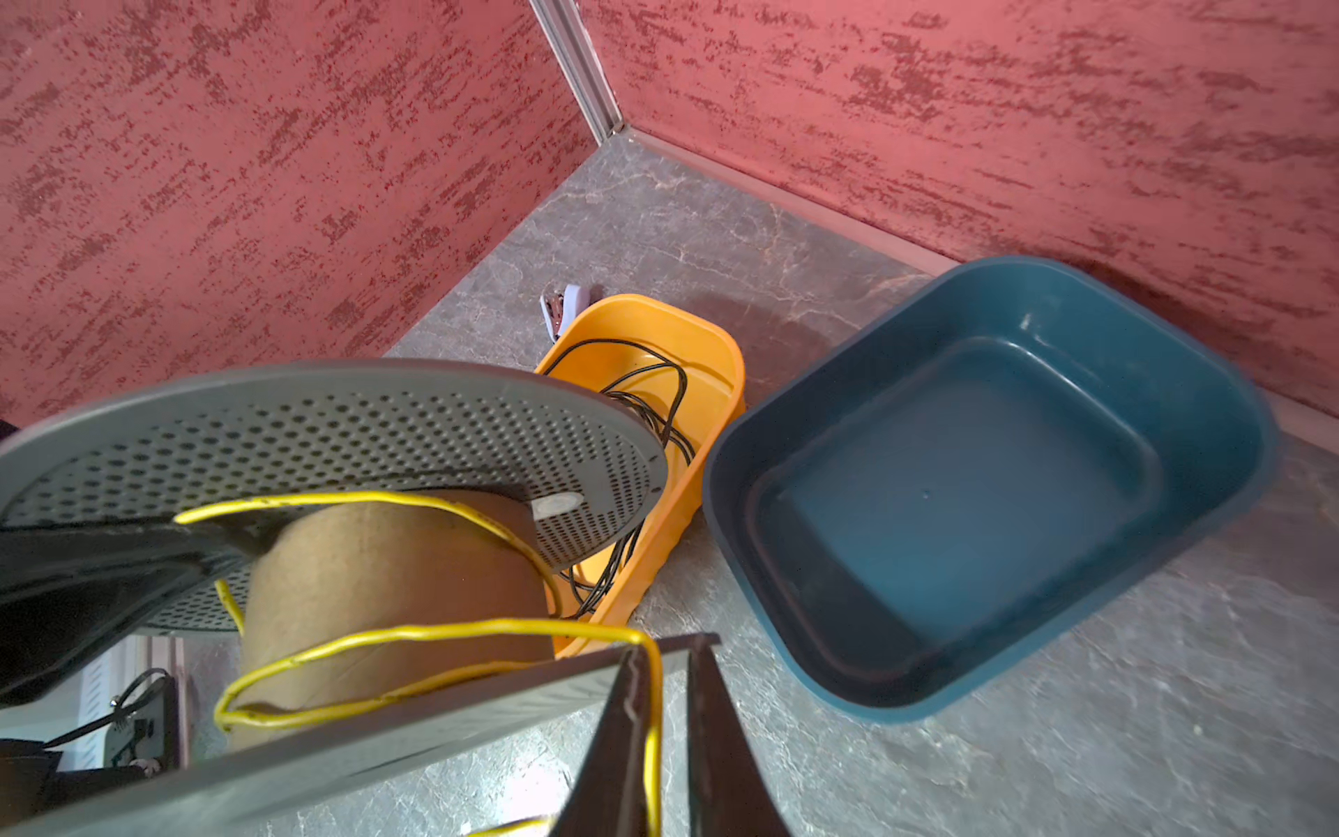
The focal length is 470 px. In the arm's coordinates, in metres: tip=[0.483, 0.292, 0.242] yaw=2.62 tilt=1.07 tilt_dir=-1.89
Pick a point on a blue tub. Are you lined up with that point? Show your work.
Blue tub: at (1015, 471)
Spot straight below the gripper: (789, 709)
Error right in the picture ≈ 0.152 m
Error up in the picture ≈ 0.111 m
Picture right, in the arm's axes = (cos(yaw), sin(yaw)) = (cos(2.62), sin(2.62)) = (-0.867, 0.498)
Picture up, in the arm's axes = (-sin(yaw), cos(yaw)) = (-0.498, -0.867)
Move = error right · picture right + error up · picture up = 0.152 · (-0.867, 0.498) + 0.111 · (-0.498, -0.867) = (-0.187, -0.021) m
Target = tip + move = (0.483, 0.292) + (-0.187, -0.021) = (0.296, 0.271) m
Length of the move = √((-0.187)² + (-0.021)²) = 0.188 m
Lined up (within 0.02 m)? 0.188 ≥ 0.02, so no
